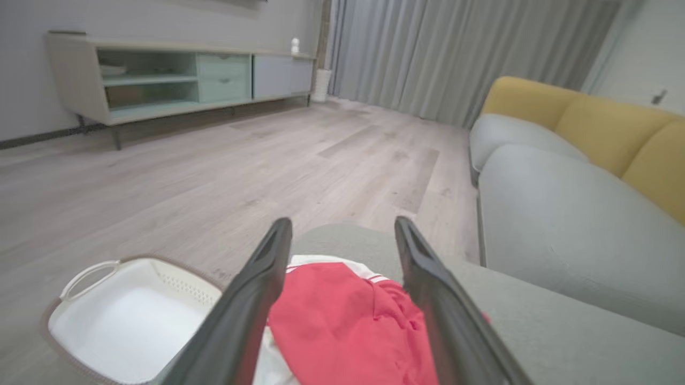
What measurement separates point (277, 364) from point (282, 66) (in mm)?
2406

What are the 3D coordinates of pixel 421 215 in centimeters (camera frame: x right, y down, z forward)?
(37.8, 5.5, 125.2)

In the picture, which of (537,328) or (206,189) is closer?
(537,328)

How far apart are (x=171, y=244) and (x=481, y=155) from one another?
168.4 centimetres

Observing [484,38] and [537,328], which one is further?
[484,38]

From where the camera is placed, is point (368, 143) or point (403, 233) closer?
point (403, 233)

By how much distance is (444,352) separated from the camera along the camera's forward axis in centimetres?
6.3

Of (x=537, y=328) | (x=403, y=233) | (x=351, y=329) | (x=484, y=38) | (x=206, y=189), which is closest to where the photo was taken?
(x=403, y=233)

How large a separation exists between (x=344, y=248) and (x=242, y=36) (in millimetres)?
2443

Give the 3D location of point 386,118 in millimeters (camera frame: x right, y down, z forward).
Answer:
(501, -975, 2988)

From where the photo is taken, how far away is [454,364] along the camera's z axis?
58mm

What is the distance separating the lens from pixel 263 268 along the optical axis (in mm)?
78

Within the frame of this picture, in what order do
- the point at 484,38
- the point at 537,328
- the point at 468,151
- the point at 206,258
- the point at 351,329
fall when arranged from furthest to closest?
the point at 484,38 > the point at 468,151 > the point at 206,258 > the point at 537,328 > the point at 351,329

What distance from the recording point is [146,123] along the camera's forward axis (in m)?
1.69

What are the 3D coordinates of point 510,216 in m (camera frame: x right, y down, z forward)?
(0.523, 0.037, 0.805)

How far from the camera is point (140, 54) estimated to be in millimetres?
1401

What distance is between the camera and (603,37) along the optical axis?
2485mm

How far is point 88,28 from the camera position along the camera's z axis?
1.27 meters

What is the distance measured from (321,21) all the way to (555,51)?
2.53 m

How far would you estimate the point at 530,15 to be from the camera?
2638 mm

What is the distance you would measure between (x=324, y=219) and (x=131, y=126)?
4.791 feet

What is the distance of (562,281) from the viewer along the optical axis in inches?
20.20

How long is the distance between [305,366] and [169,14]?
221.2 centimetres
